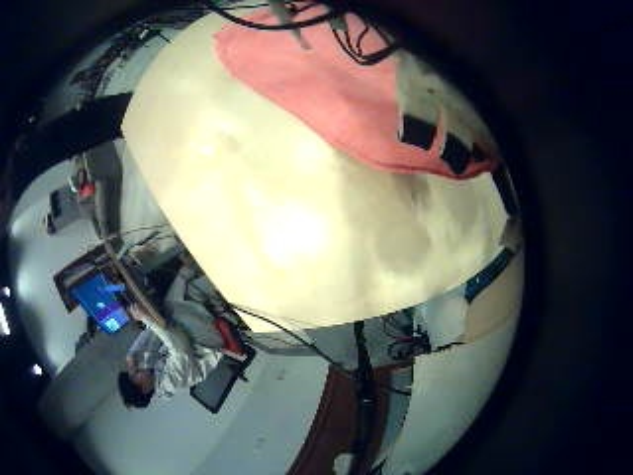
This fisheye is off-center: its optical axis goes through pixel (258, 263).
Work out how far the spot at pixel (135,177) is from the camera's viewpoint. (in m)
Looks like 1.507 m.
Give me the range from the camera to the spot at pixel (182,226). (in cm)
It's about 29.8 cm away.
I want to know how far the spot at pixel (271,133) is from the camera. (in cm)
The camera is 14.1 cm from the spot at pixel (271,133).
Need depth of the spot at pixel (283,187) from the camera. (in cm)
Roughly 17.1 cm from the viewpoint.
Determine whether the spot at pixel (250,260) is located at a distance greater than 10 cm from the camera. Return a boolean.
true
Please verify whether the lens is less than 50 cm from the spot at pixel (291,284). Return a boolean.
true
